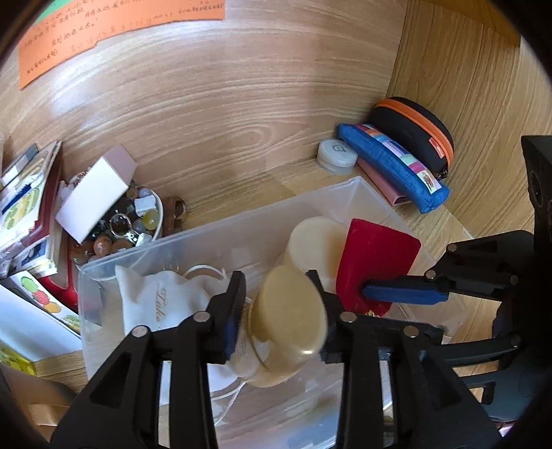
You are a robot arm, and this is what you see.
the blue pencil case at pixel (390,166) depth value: 0.261 metres
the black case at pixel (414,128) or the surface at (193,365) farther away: the black case at pixel (414,128)
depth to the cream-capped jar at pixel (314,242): 0.145 metres
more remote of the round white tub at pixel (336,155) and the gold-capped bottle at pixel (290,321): the round white tub
